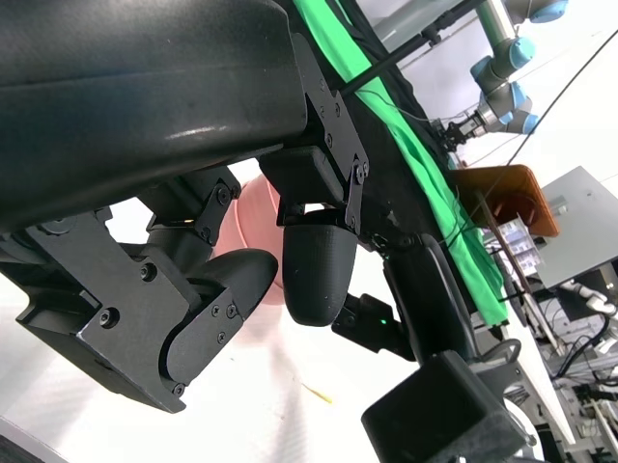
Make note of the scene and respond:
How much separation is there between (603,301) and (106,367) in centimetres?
308.3

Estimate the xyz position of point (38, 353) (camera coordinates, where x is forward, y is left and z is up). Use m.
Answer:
(0.192, 0.140, -0.062)

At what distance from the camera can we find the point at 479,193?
116.0 centimetres

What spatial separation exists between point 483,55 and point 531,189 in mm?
953

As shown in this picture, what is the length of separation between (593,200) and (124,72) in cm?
184.3

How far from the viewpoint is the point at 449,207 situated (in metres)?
1.009

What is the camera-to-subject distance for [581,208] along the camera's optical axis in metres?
1.510

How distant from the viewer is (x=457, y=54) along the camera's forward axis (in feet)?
5.652

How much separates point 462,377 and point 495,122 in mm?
1379

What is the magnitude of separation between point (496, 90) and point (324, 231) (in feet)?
4.293

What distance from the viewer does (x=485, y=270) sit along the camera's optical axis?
1084 millimetres

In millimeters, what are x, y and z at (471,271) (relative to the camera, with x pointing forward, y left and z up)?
(1034, -426, -108)

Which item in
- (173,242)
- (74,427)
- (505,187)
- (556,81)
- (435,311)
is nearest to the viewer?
(173,242)

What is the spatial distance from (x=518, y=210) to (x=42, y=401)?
46.92 inches

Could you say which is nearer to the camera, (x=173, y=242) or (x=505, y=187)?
(x=173, y=242)

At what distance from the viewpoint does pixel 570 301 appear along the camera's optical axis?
257.5 cm

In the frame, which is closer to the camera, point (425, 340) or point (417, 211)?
point (425, 340)

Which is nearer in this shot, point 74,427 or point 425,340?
point 74,427

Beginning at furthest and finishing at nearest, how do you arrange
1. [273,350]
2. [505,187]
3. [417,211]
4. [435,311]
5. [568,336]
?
[568,336] > [505,187] > [417,211] > [273,350] > [435,311]

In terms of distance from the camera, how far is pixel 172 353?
0.090 meters

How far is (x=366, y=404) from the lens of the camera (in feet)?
1.369

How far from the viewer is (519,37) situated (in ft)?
3.634

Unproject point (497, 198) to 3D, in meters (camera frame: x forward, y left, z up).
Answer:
(1.152, -0.555, 0.101)
